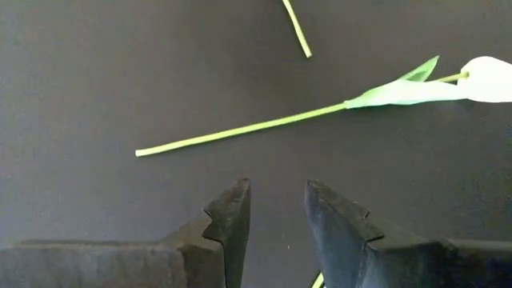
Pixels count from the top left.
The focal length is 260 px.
**Question:** How far away from the fingertips is the cream-white tulip at 489,78?
**Answer:** 23.5 cm

